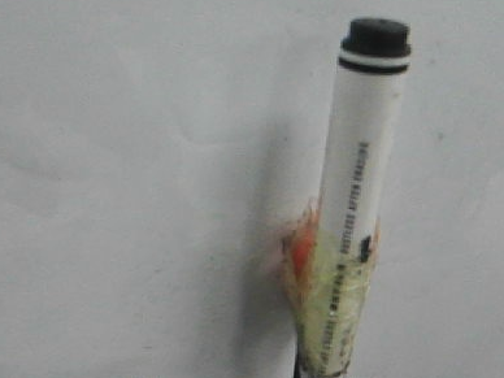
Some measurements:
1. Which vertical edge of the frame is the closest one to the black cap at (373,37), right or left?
right
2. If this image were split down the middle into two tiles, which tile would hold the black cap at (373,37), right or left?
right
